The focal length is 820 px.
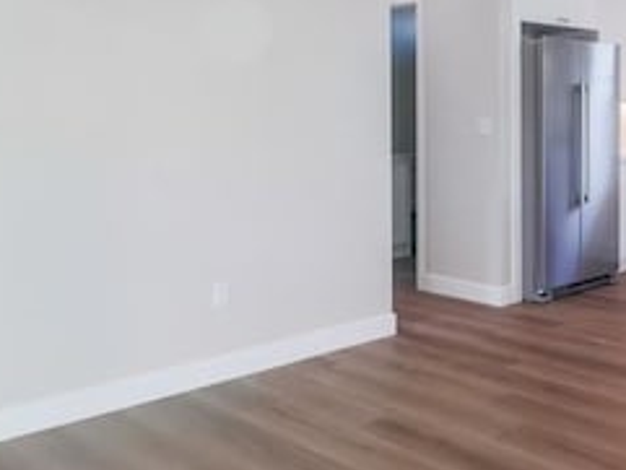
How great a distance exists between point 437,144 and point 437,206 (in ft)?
1.43

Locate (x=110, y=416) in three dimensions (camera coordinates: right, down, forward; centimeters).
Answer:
(-82, 75, 401)

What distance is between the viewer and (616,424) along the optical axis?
3373 millimetres

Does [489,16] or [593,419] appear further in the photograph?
[489,16]

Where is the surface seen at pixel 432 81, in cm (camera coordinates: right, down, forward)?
(83, -106, 561)

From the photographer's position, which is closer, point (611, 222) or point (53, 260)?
point (53, 260)

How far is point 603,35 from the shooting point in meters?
6.26

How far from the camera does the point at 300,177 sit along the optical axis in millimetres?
4498

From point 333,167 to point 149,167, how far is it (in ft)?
3.37

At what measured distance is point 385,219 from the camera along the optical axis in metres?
4.89

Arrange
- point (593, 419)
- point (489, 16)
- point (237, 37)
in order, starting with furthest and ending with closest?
point (489, 16), point (237, 37), point (593, 419)

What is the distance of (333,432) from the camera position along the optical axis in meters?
3.56

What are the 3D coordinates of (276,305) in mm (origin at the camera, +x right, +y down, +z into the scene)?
(-154, 343, 4510)

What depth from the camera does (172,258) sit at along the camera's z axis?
4.16m

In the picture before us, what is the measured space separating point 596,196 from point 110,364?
341cm

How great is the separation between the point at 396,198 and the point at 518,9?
7.69 ft

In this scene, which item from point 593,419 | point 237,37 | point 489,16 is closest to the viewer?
point 593,419

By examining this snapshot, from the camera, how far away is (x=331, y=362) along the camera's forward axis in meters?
4.50

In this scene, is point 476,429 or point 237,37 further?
point 237,37

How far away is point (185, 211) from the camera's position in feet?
13.6

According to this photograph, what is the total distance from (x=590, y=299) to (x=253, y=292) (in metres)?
2.40

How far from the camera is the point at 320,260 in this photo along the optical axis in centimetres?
463

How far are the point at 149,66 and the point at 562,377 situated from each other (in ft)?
8.01
